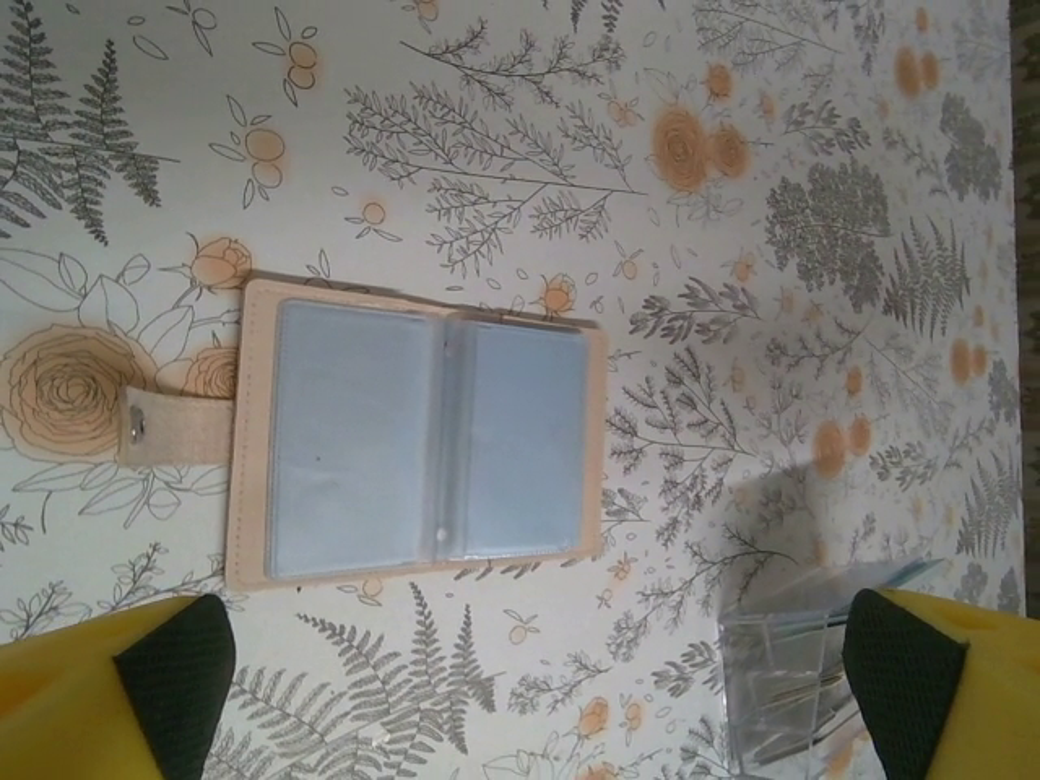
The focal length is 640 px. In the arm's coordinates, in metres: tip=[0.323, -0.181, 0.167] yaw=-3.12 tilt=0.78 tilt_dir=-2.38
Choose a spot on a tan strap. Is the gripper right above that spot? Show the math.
Tan strap: pixel (164, 429)
Going straight down, the gripper lands at: (279, 510)
Gap right in the picture ~ -0.034 m
Gap up in the picture ~ 0.028 m
Picture right, in the arm's axes = (cos(yaw), sin(yaw)) = (cos(-3.12), sin(-3.12)) = (-1.000, -0.022)
Picture up, in the arm's axes = (-sin(yaw), cos(yaw)) = (0.022, -1.000)
Move = gap right * picture right + gap up * picture up = -0.034 * (-1.000, -0.022) + 0.028 * (0.022, -1.000) = (0.035, -0.027) m
Goal = tip + move = (0.323, -0.181) + (0.035, -0.027) = (0.358, -0.208) m
Length of the move = sqrt(0.035**2 + (-0.027)**2) = 0.044 m
Lined up (within 0.02 m)? 0.044 >= 0.02, so no
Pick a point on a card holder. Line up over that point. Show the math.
Card holder: pixel (413, 437)
Going straight down, the gripper lands at: (279, 510)
Gap right in the picture ~ 0.048 m
Gap up in the picture ~ 0.023 m
Picture right, in the arm's axes = (cos(yaw), sin(yaw)) = (cos(-3.12), sin(-3.12)) = (-1.000, -0.022)
Picture up, in the arm's axes = (-sin(yaw), cos(yaw)) = (0.022, -1.000)
Move = gap right * picture right + gap up * picture up = 0.048 * (-1.000, -0.022) + 0.023 * (0.022, -1.000) = (-0.047, -0.024) m
Goal = tip + move = (0.323, -0.181) + (-0.047, -0.024) = (0.276, -0.205) m
Length of the move = sqrt((-0.047)**2 + (-0.024)**2) = 0.053 m
Lined up before moving (within 0.02 m)? 0.053 >= 0.02, so no
